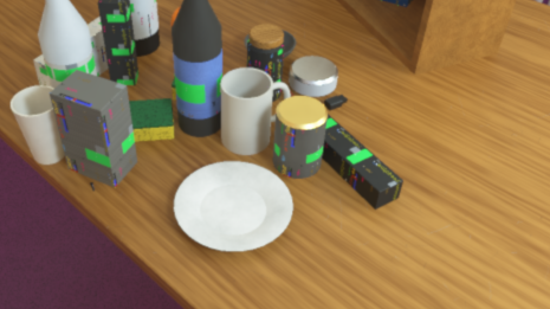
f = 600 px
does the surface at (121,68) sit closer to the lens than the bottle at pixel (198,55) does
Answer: no
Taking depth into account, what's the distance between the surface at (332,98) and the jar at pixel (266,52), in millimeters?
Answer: 152 millimeters
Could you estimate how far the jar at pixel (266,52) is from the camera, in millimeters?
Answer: 982 millimeters
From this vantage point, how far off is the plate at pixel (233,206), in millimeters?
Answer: 884 millimeters
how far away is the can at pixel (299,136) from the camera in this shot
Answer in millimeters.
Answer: 870 millimeters
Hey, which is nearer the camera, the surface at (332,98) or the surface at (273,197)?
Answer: the surface at (273,197)
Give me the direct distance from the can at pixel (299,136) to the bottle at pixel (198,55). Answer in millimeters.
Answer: 191 millimeters
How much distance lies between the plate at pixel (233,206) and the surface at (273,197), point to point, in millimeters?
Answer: 60 millimeters
